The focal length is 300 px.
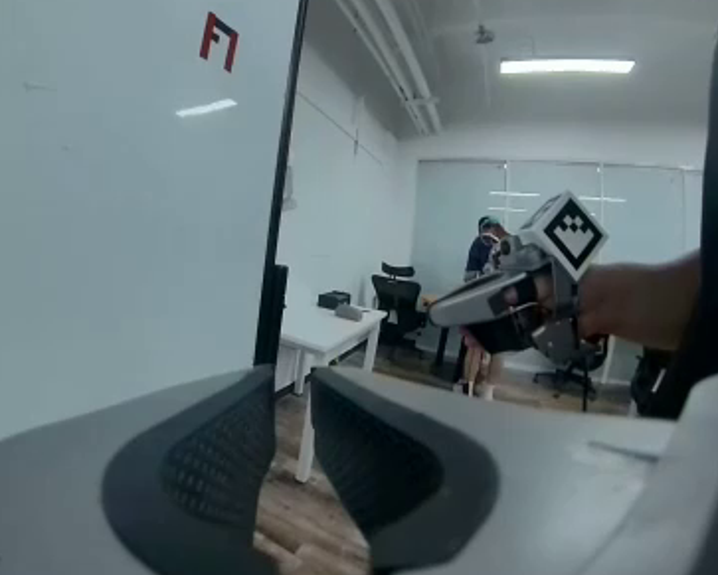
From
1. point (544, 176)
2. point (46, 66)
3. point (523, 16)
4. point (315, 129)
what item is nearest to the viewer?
point (46, 66)

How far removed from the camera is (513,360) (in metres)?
3.341

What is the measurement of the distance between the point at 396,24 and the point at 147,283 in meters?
2.333

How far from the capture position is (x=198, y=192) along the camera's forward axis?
0.253m

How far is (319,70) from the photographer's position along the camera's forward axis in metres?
1.834

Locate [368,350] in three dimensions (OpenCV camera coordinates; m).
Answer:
(0.070, 0.419, 2.047)

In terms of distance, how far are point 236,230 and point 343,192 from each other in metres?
2.237

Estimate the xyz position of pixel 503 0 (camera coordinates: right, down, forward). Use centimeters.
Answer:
(160.3, -259.3, 205.5)

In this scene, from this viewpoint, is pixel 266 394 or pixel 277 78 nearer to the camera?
pixel 266 394

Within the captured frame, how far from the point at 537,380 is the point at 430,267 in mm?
1681

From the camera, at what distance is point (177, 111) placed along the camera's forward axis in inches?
8.04

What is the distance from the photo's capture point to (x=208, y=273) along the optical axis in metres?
0.291

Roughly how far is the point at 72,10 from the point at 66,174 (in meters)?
0.129

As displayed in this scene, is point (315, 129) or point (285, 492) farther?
point (315, 129)

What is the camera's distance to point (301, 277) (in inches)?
82.57

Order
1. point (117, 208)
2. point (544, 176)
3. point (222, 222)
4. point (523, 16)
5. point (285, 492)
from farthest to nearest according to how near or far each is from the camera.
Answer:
1. point (544, 176)
2. point (523, 16)
3. point (285, 492)
4. point (222, 222)
5. point (117, 208)

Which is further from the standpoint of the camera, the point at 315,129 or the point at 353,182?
the point at 353,182

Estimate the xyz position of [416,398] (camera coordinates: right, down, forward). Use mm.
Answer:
(18, 33, 93)

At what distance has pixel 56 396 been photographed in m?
0.160

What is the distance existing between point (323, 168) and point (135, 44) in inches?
81.53

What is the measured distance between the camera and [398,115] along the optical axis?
341.3 centimetres

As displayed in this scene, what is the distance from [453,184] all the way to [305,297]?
2371 millimetres

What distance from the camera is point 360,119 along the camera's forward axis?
254.9 centimetres
